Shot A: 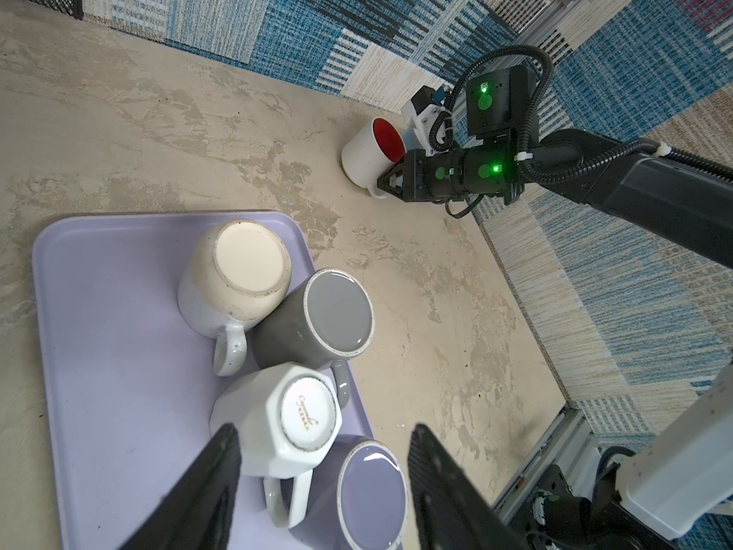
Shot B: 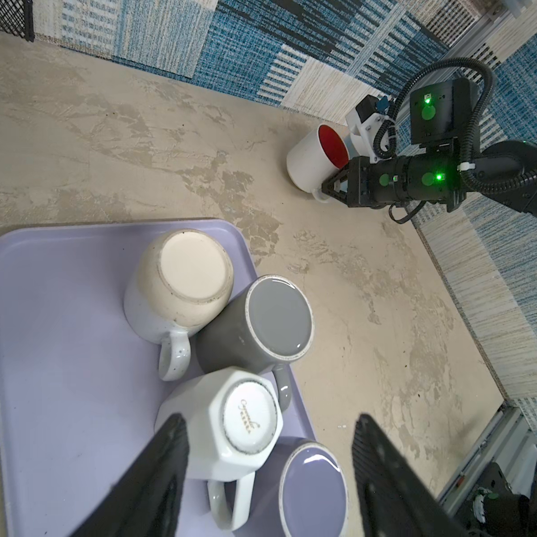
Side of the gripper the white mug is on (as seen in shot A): left
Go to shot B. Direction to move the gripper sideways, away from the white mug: right.
